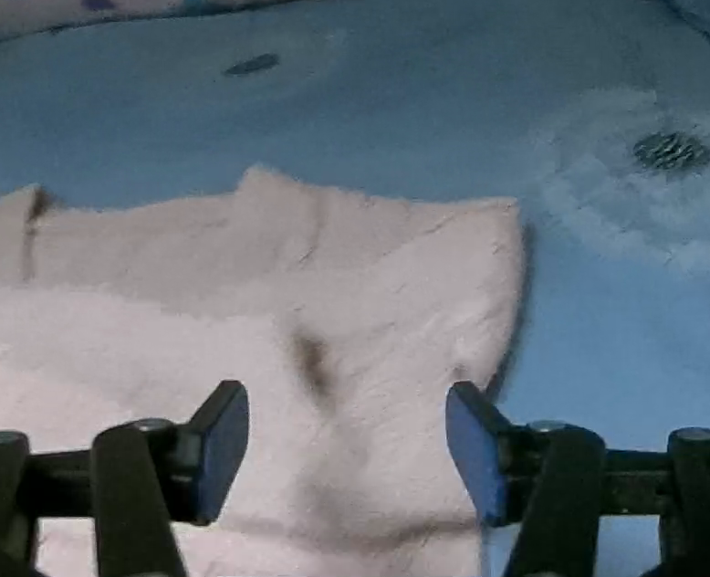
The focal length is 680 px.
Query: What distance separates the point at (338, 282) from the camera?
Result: Roughly 12.4 inches.
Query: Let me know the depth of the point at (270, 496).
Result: Roughly 9.2 inches.
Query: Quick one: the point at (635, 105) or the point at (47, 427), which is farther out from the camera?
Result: The point at (635, 105).
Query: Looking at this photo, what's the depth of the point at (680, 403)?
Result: Roughly 9.5 inches.
